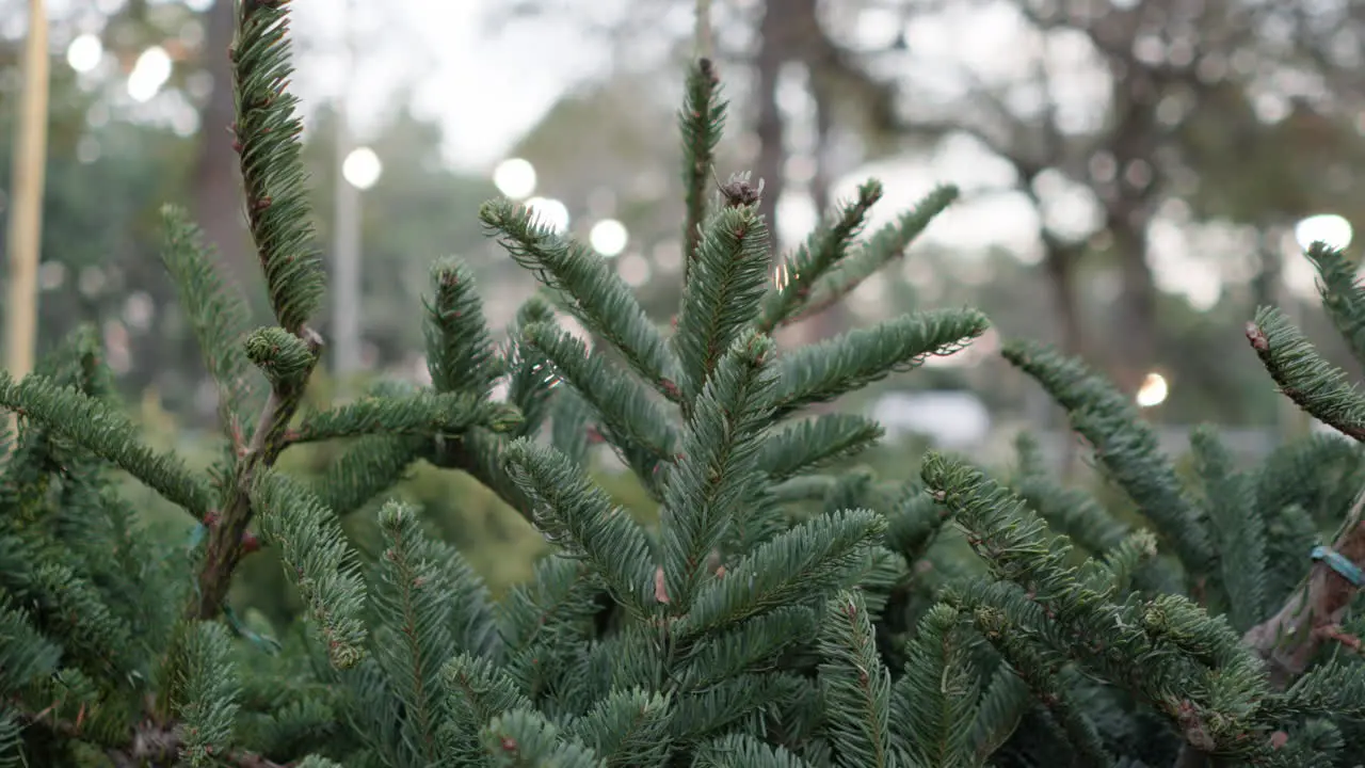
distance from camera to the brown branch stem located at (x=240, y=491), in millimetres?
Looks like 863 mm.

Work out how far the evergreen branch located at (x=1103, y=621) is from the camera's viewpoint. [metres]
Approximately 0.797 m.

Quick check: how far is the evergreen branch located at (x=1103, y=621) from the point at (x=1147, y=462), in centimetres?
Roughly 22.9 cm.

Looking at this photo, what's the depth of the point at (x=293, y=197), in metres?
The point at (x=293, y=197) sits about 0.806 m away.

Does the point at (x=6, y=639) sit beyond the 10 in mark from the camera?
Yes

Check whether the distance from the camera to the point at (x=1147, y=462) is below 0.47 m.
No

